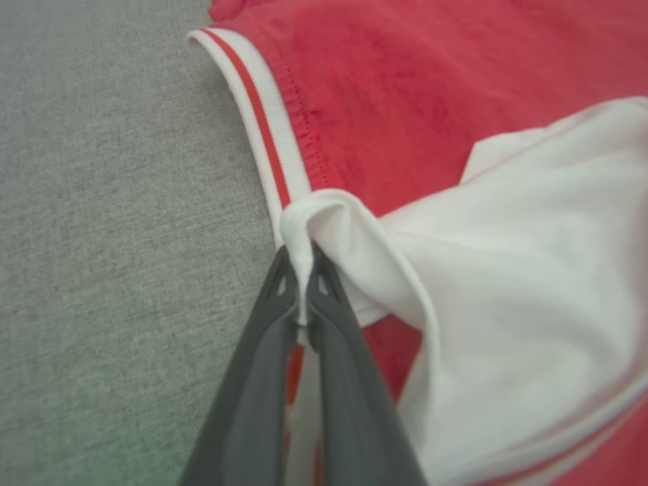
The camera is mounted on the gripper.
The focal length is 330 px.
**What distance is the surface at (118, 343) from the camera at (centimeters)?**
8.8 centimeters

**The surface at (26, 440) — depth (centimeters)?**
7.7 centimeters

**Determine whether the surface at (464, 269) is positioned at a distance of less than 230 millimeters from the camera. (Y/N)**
Y

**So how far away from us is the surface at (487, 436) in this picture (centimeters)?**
8.7 centimeters

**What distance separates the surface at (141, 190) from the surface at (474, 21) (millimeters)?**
168 millimeters

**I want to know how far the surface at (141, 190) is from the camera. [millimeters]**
108 millimeters

